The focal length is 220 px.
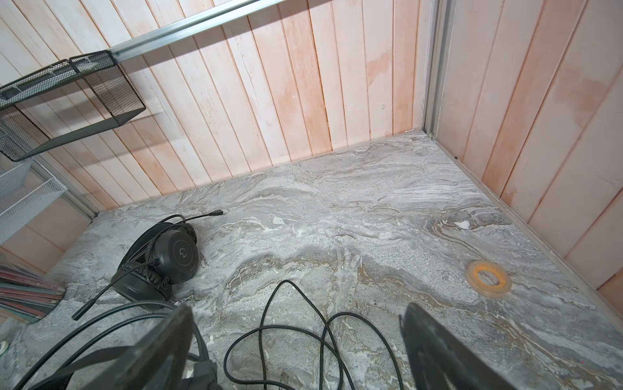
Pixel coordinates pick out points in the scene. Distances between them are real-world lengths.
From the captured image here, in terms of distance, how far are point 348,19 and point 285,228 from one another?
47.7 centimetres

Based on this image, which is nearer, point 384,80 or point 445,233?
point 445,233

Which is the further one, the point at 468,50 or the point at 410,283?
the point at 468,50

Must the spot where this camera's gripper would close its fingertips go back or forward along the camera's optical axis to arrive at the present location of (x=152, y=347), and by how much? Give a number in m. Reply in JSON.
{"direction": "back", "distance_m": 0.028}

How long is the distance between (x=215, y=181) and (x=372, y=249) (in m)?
0.572

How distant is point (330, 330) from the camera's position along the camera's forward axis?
32.0 cm

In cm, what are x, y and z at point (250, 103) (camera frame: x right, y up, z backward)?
(-13.0, 23.1, -61.7)

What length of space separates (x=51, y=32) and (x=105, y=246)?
0.517 m

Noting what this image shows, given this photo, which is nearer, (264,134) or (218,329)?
(218,329)

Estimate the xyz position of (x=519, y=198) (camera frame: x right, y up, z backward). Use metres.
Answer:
(0.419, -0.013, -0.407)

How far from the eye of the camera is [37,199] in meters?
0.590

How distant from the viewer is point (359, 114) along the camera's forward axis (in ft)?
2.079

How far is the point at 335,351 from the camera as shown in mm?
296

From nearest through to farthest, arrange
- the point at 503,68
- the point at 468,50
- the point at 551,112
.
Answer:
the point at 551,112, the point at 503,68, the point at 468,50

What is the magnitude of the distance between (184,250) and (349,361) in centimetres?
35.1

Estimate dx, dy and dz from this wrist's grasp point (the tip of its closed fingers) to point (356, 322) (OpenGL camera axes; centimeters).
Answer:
(8.9, -13.0, -22.3)

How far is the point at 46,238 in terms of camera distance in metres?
0.684

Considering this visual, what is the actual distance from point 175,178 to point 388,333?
74.5 cm

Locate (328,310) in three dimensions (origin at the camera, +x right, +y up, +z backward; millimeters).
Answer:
(50, -176, -340)

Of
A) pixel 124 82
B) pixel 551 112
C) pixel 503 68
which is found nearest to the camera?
pixel 551 112

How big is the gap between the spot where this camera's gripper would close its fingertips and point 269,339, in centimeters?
29.2

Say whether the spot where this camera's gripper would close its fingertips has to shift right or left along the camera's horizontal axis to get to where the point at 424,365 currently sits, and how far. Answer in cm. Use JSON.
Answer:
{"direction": "right", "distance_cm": 5.0}

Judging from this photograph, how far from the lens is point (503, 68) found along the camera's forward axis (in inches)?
15.29

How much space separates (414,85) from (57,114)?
1010mm

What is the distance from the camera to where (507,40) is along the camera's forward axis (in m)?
0.372

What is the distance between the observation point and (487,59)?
418 mm

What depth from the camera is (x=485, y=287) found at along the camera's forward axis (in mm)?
293
